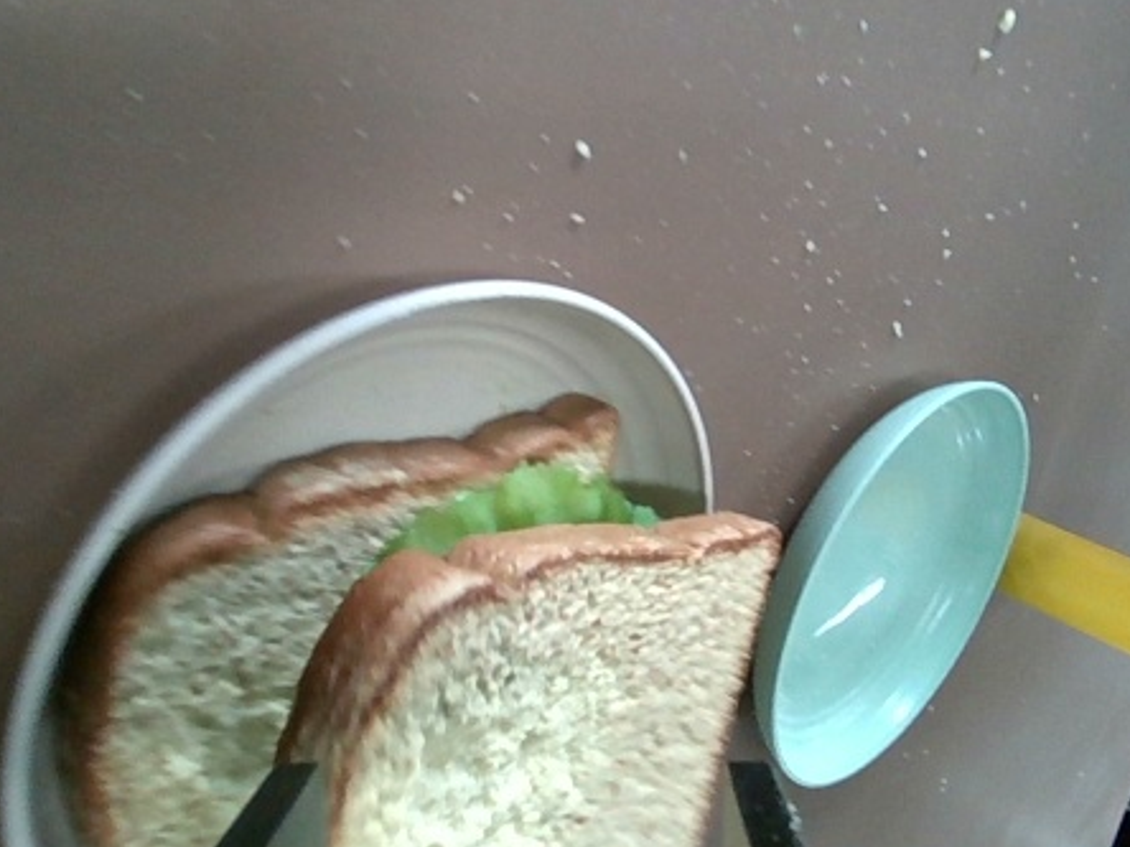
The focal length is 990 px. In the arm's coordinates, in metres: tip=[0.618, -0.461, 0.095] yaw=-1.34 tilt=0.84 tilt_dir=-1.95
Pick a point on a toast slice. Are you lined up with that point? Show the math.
Toast slice: pixel (517, 700)
Going straight down, the gripper lands at: (437, 725)
Error right in the picture ~ 0.017 m
Error up in the picture ~ -0.005 m, ignoring height (the point only appears above the landing spot because of the viewpoint)
Picture right, in the arm's axes = (cos(yaw), sin(yaw)) = (cos(-1.34), sin(-1.34)) = (0.229, -0.973)
Picture up, in the arm's axes = (-sin(yaw), cos(yaw)) = (0.973, 0.229)
Move = error right * picture right + error up * picture up = 0.017 * (0.229, -0.973) + (-0.005) * (0.973, 0.229) = (-0.001, -0.018) m
New position = tip + move = (0.618, -0.461) + (-0.001, -0.018) = (0.617, -0.479) m
Length of the move = sqrt((-0.001)**2 + (-0.018)**2) = 0.018 m
Lined up (within 0.02 m)? 0.018 < 0.02, so yes
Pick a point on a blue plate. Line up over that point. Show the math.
Blue plate: pixel (897, 550)
Going straight down, the gripper lands at: (437, 725)
Error right in the picture ~ 0.310 m
Error up in the picture ~ -0.163 m, ignoring height (the point only appears above the landing spot because of the viewpoint)
Picture right, in the arm's axes = (cos(yaw), sin(yaw)) = (cos(-1.34), sin(-1.34)) = (0.229, -0.973)
Picture up, in the arm's axes = (-sin(yaw), cos(yaw)) = (0.973, 0.229)
Move = error right * picture right + error up * picture up = 0.310 * (0.229, -0.973) + (-0.163) * (0.973, 0.229) = (-0.088, -0.339) m
New position = tip + move = (0.618, -0.461) + (-0.088, -0.339) = (0.530, -0.800) m
Length of the move = sqrt((-0.088)**2 + (-0.339)**2) = 0.350 m
Lined up before the move (within 0.02 m)? 0.350 >= 0.02, so no
